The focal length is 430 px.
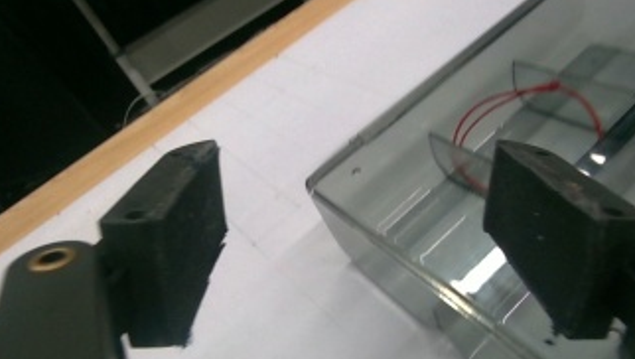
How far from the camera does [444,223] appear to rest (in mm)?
184

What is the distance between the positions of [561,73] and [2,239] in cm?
40.6

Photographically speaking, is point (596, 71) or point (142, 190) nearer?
point (142, 190)

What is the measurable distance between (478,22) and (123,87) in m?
1.479

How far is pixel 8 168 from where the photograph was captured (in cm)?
157.2

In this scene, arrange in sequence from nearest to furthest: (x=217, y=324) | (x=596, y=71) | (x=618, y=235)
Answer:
(x=618, y=235) < (x=217, y=324) < (x=596, y=71)

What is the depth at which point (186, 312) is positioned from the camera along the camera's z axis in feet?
0.272

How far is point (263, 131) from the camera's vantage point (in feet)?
0.943

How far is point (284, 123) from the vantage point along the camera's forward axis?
28.6 centimetres

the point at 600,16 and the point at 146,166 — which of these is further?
the point at 146,166

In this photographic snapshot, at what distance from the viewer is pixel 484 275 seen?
0.531ft

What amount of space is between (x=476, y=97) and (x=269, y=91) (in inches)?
6.76

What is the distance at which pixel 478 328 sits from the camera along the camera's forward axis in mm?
110

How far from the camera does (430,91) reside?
6.90 inches

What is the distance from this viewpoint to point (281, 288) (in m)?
0.193

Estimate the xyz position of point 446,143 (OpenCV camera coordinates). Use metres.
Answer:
(0.055, -0.015, 0.180)

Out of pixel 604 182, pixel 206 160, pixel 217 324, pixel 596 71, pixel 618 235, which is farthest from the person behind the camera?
pixel 596 71

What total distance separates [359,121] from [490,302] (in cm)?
13.7

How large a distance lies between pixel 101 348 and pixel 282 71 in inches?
11.84

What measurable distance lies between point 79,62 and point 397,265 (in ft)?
5.118

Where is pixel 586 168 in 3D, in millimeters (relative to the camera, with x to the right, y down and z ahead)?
(113, -5, 174)

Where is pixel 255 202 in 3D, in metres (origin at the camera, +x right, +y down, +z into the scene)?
(-0.034, 0.013, 0.241)
